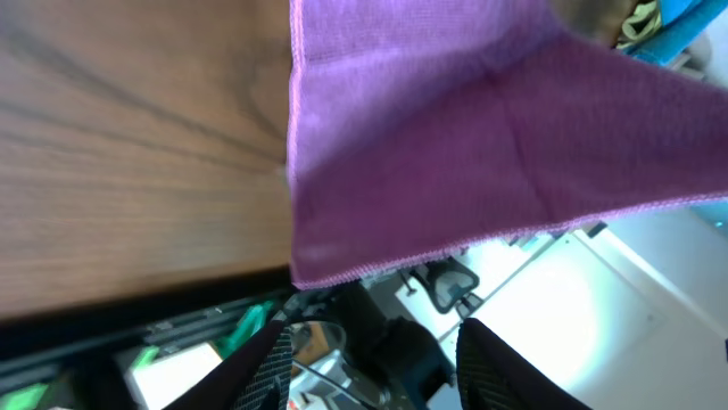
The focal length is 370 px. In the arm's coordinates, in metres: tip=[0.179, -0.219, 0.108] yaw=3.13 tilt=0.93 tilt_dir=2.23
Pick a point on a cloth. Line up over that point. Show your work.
Cloth: pixel (479, 87)
Going straight down, the gripper lands at: (158, 67)
Error right in the picture ≈ 0.158 m
Error up in the picture ≈ -0.082 m
Picture right, in the arm's axes = (cos(yaw), sin(yaw)) = (cos(3.13), sin(3.13)) = (-1.000, 0.012)
Picture up, in the arm's axes = (-sin(yaw), cos(yaw)) = (-0.012, -1.000)
Move = error right * picture right + error up * picture up = 0.158 * (-1.000, 0.012) + (-0.082) * (-0.012, -1.000) = (-0.157, 0.084) m
Target = tip + move = (0.179, -0.219) + (-0.157, 0.084) = (0.022, -0.135) m
Length of the move = sqrt((-0.157)^2 + 0.084^2) = 0.178 m
Lined up before the move (within 0.02 m)? 0.178 >= 0.02, so no
